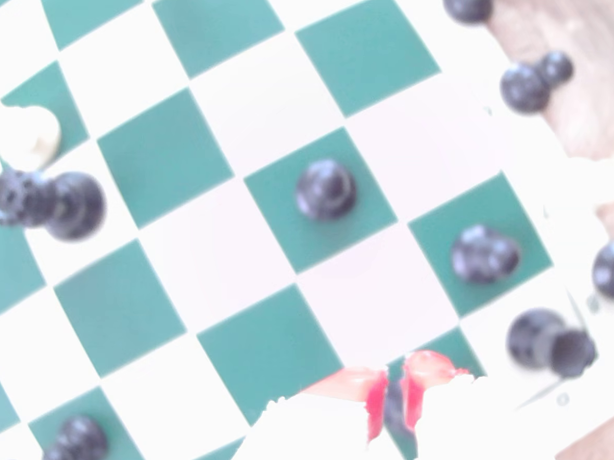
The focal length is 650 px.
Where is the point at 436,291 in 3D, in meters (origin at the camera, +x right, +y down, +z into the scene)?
(0.040, 0.019, 0.195)

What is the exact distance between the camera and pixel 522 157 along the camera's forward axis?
0.649 feet

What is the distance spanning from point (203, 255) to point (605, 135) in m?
0.140

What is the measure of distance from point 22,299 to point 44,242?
22 millimetres

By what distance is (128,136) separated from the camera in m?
0.203

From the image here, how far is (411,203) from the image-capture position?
0.198 meters

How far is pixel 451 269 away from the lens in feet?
0.642

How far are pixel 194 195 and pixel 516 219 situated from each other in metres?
0.102

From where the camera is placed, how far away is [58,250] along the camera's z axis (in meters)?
0.201

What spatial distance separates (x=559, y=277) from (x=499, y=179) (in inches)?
1.48

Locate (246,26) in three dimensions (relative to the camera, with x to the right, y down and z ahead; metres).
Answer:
(-0.021, -0.068, 0.204)

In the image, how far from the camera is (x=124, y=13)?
0.674 feet

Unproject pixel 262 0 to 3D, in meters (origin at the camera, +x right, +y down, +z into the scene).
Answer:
(-0.016, -0.078, 0.204)

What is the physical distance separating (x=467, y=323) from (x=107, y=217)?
120 mm

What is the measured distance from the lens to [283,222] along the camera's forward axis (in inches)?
7.83

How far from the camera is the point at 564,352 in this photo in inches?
6.29

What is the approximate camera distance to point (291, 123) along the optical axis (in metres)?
0.201

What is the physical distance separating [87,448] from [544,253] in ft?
0.532
